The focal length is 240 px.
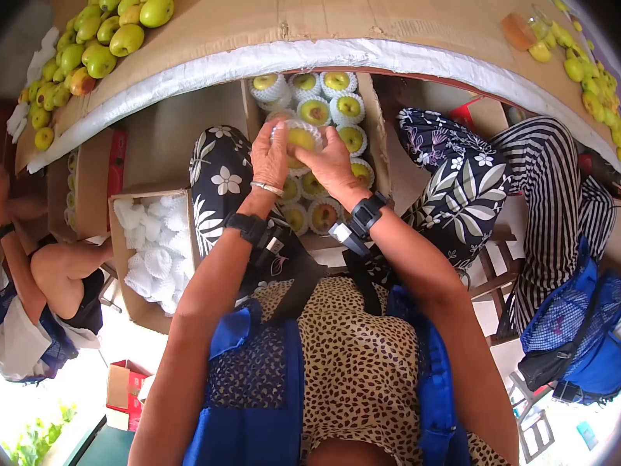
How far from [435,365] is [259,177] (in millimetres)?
311

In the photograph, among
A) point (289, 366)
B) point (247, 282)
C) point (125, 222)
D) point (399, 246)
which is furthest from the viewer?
point (125, 222)

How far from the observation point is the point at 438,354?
164mm

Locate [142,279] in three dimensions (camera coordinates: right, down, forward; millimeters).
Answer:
(-459, 124, 526)

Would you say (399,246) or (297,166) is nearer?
(399,246)

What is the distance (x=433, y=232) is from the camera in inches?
12.93

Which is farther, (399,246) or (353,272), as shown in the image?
(353,272)

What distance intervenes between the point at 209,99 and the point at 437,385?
903mm

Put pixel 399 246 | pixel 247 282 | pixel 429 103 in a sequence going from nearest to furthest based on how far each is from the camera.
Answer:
pixel 399 246 < pixel 247 282 < pixel 429 103

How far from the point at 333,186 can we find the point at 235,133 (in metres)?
0.22

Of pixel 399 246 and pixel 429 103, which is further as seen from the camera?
pixel 429 103

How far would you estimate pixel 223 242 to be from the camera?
28.3cm

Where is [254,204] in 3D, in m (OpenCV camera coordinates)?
(-0.074, -0.039, 0.312)

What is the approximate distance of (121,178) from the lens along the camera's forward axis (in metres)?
0.67

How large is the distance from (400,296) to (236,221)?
258 millimetres

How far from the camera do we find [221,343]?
209mm

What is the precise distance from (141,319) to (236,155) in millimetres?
582

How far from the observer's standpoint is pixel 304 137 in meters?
0.35

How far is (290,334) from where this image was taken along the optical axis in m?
0.21

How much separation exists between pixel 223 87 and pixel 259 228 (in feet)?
2.19

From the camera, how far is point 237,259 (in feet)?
0.97

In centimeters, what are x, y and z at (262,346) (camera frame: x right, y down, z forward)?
(-4.2, 10.1, 19.3)

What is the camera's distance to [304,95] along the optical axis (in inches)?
18.81
